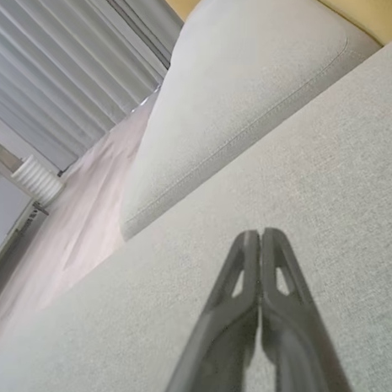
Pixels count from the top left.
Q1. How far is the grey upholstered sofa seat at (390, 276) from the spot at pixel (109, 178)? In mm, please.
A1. It comes to 2655mm.

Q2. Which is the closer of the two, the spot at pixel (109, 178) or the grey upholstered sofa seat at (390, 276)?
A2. The grey upholstered sofa seat at (390, 276), by the look of it.

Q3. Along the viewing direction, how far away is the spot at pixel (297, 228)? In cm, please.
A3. It's 29.1cm away.

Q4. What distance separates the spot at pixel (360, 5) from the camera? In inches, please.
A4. Estimated at 23.5in.

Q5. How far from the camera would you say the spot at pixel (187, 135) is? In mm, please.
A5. Around 765mm.

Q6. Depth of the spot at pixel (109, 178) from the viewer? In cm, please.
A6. Maybe 278.0cm.

